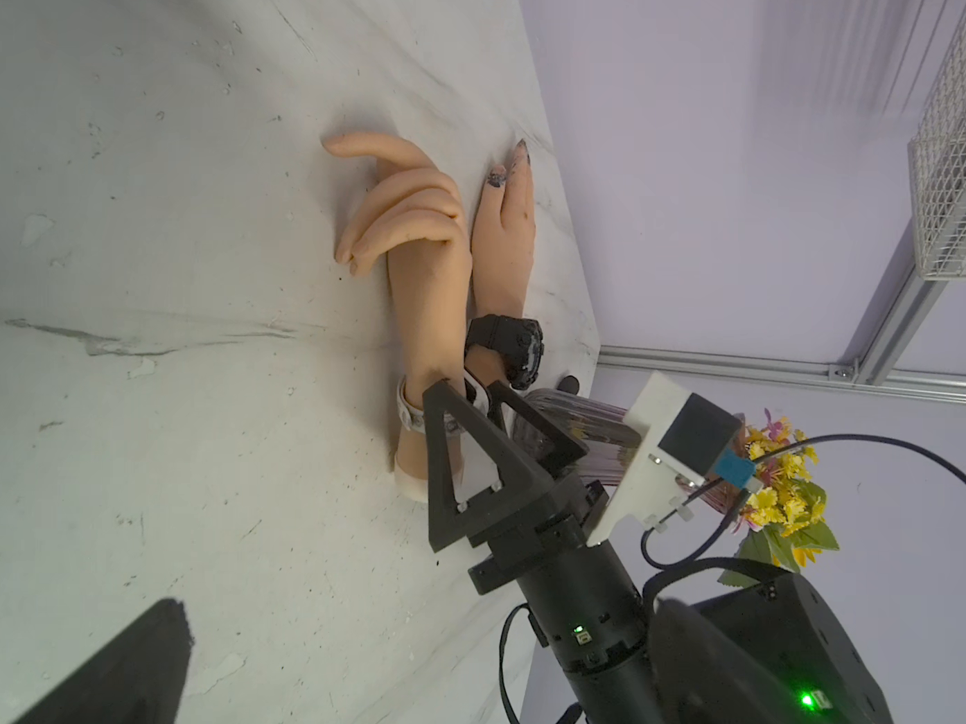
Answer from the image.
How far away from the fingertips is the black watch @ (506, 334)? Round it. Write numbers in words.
Eleven inches.
